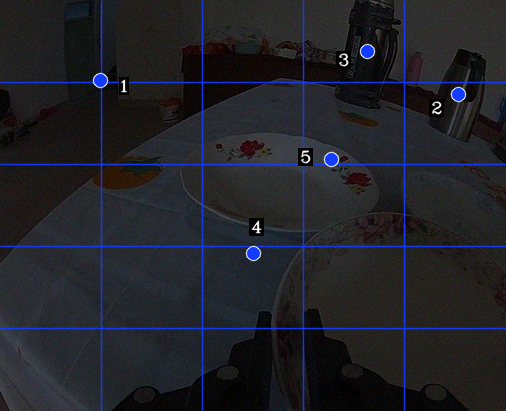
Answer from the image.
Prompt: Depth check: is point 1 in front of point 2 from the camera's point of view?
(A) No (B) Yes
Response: A

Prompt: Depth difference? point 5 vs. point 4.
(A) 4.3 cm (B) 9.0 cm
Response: B

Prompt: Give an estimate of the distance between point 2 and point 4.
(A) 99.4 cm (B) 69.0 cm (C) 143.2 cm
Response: B

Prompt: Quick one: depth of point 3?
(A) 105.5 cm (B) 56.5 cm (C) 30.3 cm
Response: B

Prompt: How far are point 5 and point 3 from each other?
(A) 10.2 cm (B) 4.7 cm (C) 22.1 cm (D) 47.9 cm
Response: D

